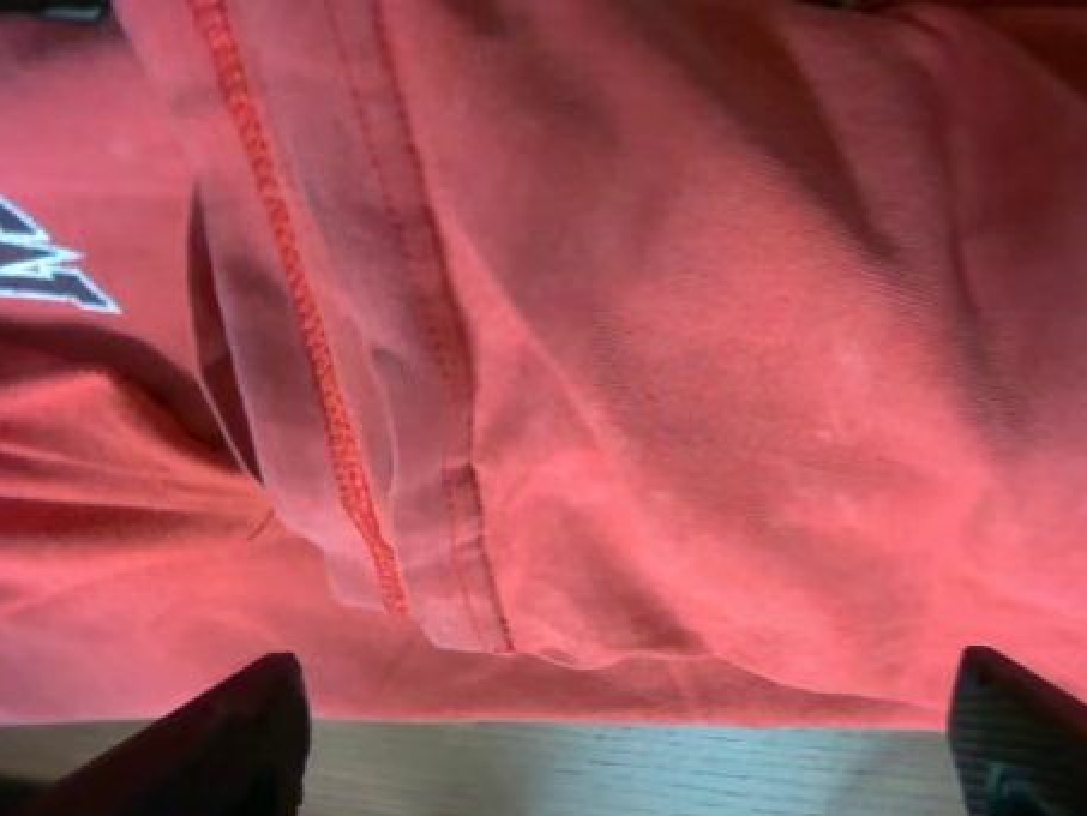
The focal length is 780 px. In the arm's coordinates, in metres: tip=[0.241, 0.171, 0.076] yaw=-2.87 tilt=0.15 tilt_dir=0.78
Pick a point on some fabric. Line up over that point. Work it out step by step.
Fabric: at (586, 361)
Spot straight below the gripper: (667, 464)
Offset right in the picture ≈ -0.015 m
Offset up in the picture ≈ 0.020 m
Picture right, in the arm's axes = (cos(yaw), sin(yaw)) = (cos(-2.87), sin(-2.87)) = (-0.963, -0.268)
Picture up, in the arm's axes = (-sin(yaw), cos(yaw)) = (0.268, -0.963)
Move = offset right · picture right + offset up · picture up = -0.015 · (-0.963, -0.268) + 0.020 · (0.268, -0.963) = (0.020, -0.015) m
Target = tip + move = (0.241, 0.171) + (0.020, -0.015) = (0.261, 0.156) m
Length of the move = √(0.020² + (-0.015)²) = 0.025 m
Lined up before moving (within 0.02 m)? 0.025 ≥ 0.02, so no
